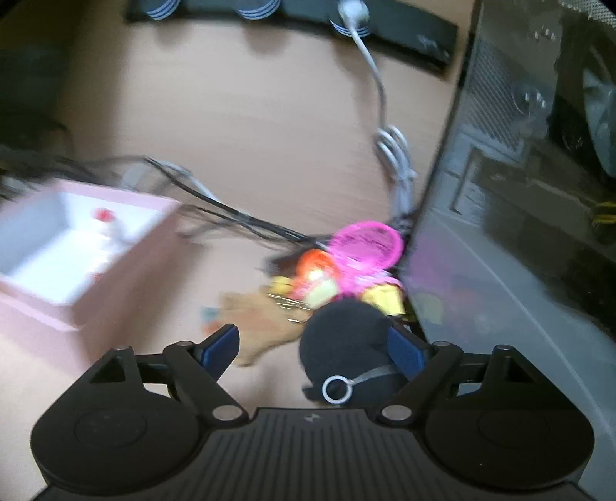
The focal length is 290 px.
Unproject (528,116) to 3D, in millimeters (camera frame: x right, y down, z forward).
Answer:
(164, -112, 152)

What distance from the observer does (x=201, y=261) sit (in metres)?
0.324

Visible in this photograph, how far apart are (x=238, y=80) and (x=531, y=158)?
14.26 inches

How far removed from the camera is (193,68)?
314 mm

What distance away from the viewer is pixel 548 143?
0.140 meters

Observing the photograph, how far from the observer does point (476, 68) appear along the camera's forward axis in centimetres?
21.8

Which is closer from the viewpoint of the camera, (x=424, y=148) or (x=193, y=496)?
(x=193, y=496)

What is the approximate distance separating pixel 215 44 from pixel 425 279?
0.408m

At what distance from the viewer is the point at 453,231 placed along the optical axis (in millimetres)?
253

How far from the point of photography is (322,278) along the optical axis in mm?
281

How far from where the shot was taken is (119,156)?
0.370 meters

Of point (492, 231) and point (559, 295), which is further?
point (492, 231)

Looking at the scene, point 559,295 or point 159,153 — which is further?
point 159,153

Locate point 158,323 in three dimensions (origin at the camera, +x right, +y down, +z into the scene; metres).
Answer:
(-0.135, 0.053, 0.220)

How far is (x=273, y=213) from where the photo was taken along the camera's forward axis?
40.7cm

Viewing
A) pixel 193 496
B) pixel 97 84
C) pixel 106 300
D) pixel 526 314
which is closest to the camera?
pixel 193 496

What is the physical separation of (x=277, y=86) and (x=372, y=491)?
1.328 ft

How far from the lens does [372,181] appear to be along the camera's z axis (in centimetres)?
38.3

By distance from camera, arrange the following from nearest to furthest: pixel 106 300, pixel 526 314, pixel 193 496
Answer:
pixel 193 496, pixel 526 314, pixel 106 300

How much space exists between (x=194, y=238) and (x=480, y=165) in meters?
0.375

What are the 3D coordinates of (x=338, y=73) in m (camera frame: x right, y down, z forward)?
(0.032, -0.250, 0.319)

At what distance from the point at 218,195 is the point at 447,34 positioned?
0.402 meters

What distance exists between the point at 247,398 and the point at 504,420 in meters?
0.177
